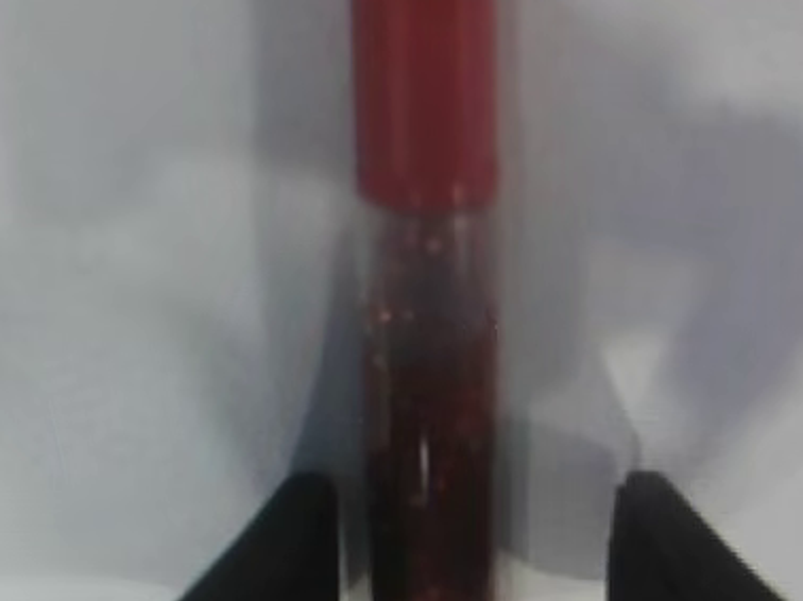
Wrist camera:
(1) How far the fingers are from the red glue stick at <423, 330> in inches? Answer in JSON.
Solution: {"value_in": 1.2}
